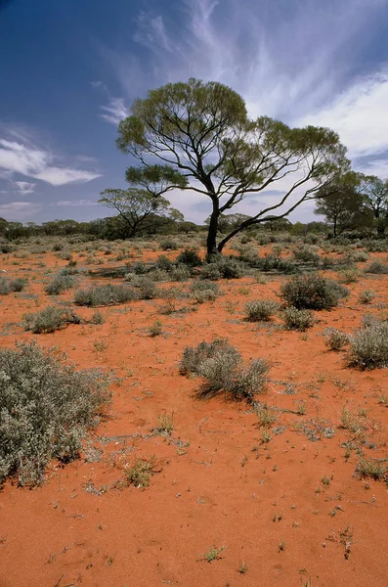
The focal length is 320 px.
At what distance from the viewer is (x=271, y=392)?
5027 mm

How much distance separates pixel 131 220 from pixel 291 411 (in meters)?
41.3

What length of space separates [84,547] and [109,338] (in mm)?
5283

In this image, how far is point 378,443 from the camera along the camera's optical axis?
3.65 meters

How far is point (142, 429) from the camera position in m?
4.21

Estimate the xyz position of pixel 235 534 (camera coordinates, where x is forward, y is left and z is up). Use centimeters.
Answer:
(271, -35, -204)

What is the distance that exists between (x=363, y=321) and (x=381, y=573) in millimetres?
6269

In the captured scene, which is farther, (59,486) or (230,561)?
(59,486)

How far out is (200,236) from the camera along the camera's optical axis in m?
40.8

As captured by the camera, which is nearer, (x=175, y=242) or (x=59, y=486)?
(x=59, y=486)

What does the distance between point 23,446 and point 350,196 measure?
1557 inches

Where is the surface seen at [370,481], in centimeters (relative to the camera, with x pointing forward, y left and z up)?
(317, -175, -186)

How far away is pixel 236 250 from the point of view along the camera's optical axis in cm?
2502

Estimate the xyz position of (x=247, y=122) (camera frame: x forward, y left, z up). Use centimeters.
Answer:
(1808, -303, 961)

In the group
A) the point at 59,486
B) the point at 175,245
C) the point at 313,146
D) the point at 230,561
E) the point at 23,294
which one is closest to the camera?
the point at 230,561

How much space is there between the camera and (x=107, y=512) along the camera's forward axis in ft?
9.62

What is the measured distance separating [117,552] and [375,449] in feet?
9.33

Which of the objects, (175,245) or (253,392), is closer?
(253,392)

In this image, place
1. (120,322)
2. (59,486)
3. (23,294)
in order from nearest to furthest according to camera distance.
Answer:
(59,486), (120,322), (23,294)

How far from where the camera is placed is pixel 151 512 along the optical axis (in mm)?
2945

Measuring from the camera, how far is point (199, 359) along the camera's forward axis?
5.92 meters

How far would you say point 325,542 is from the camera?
8.50ft

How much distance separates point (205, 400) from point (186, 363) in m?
1.06
